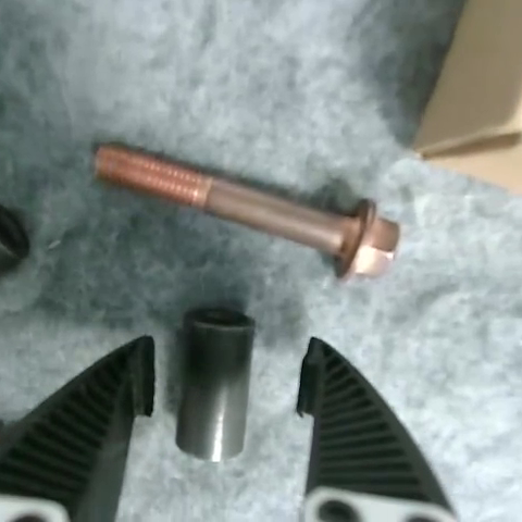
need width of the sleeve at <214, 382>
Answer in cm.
approximately 1.6 centimetres
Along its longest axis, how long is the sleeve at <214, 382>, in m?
approximately 0.036 metres
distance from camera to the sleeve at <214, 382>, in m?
approximately 0.115 metres
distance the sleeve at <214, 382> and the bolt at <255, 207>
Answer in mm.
approximately 42 millimetres
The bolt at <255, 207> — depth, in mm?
approximately 114 millimetres
